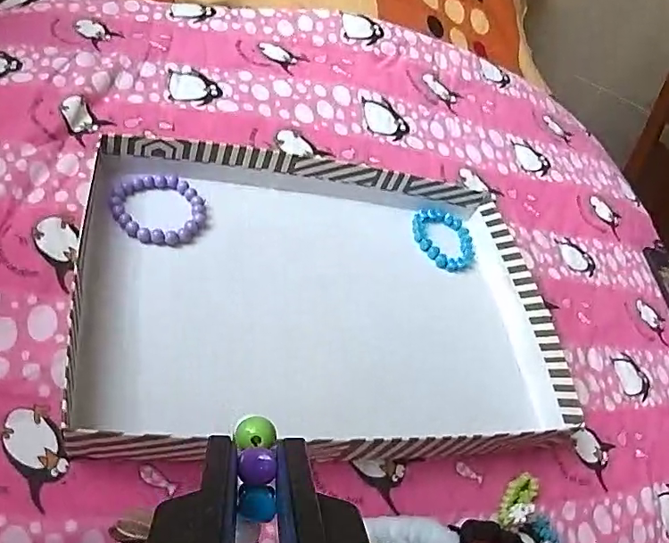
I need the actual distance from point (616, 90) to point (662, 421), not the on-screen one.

0.92 m

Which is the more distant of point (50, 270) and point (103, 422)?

Point (50, 270)

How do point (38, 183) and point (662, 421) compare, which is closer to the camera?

Point (38, 183)

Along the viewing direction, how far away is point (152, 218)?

0.37 m

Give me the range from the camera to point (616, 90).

1.10 m

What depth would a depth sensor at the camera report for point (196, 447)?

0.25 m

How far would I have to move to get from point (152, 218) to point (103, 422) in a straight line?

0.16 m

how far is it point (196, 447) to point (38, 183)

0.23 m

